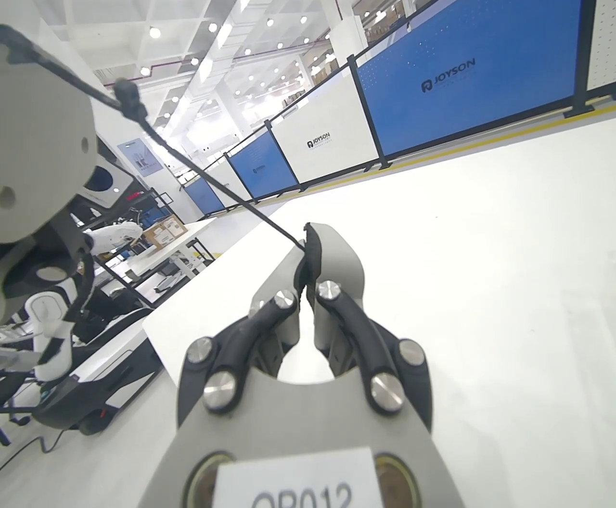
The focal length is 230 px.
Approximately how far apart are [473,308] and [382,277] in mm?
101

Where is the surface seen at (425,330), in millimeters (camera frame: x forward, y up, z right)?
(196, -78, 103)

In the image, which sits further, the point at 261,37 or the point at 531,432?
the point at 261,37

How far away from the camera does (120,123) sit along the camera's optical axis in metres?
4.384

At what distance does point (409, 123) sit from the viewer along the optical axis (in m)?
2.184

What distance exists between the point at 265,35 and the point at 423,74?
275.62 inches

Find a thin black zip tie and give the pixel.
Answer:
(212,180)

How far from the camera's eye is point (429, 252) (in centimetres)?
27.3

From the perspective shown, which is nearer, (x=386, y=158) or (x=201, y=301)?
(x=201, y=301)

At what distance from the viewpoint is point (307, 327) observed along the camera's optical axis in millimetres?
270

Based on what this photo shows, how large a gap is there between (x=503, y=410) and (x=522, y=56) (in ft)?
7.940

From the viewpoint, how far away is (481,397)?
0.142m

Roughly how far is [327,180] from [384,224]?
301.2 centimetres

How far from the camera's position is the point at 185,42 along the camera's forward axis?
19.168 ft

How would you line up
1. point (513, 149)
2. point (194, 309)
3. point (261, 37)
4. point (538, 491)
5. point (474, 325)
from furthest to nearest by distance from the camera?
point (261, 37) > point (194, 309) > point (513, 149) > point (474, 325) > point (538, 491)

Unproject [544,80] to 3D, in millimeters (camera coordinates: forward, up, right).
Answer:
(1550, 1173, 1665)

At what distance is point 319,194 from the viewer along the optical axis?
67.0 cm

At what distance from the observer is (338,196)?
588mm
